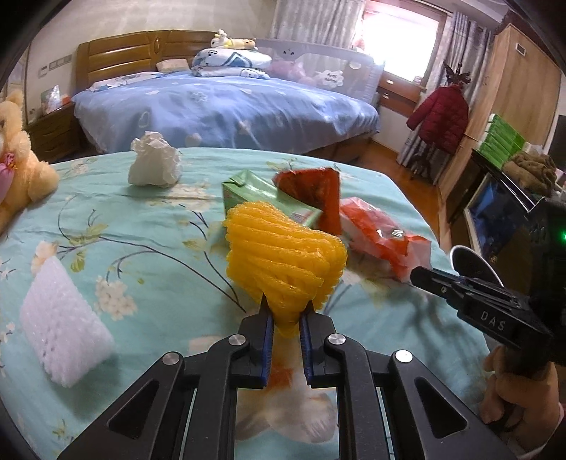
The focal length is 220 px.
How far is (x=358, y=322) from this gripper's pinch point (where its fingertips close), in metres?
0.07

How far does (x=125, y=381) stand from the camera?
92 millimetres

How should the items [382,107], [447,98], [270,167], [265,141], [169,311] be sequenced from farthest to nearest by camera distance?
1. [382,107]
2. [447,98]
3. [265,141]
4. [270,167]
5. [169,311]

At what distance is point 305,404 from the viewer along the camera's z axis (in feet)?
0.37

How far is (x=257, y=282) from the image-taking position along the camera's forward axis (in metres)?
0.11

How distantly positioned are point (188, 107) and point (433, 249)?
52.4 cm

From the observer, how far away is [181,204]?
0.22 m

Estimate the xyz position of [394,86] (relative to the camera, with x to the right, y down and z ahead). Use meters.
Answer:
(1.180, -1.710, 1.729)

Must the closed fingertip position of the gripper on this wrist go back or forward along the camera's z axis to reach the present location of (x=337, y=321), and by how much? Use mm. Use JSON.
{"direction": "forward", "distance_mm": 31}

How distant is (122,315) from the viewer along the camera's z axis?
123 mm

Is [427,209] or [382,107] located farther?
[382,107]

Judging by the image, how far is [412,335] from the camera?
161mm

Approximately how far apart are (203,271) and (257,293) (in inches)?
2.87

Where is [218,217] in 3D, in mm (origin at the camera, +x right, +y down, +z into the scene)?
(-69, -26, 215)

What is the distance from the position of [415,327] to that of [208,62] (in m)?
1.80

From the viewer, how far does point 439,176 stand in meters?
1.87

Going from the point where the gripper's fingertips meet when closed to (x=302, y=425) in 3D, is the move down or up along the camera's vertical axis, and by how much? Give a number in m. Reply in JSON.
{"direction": "down", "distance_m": 0.079}

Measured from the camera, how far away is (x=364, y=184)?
13.10 inches

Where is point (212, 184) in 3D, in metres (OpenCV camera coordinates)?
(-0.092, -0.071, 0.252)

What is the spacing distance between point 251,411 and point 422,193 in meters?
2.06

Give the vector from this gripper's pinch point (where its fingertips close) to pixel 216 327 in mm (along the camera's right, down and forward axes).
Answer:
(-49, 24, 8)

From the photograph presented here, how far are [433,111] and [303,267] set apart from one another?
212.8 centimetres

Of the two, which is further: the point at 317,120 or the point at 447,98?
the point at 447,98

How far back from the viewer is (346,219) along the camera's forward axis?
0.20 meters

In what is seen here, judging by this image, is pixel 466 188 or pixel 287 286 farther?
pixel 466 188

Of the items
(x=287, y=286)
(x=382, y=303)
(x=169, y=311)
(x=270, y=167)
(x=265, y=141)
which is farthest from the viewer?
(x=265, y=141)

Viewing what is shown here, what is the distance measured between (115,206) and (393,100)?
265.4 centimetres
